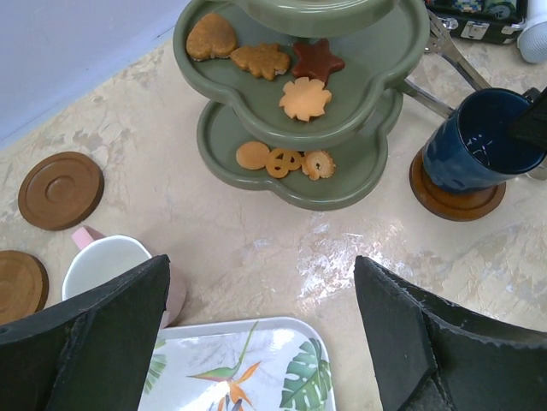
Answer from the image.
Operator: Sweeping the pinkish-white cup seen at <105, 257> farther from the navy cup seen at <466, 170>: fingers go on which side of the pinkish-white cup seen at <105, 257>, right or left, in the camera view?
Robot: right
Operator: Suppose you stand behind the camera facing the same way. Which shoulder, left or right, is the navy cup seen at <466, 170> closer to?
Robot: right
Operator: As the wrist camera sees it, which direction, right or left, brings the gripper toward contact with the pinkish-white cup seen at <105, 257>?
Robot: left
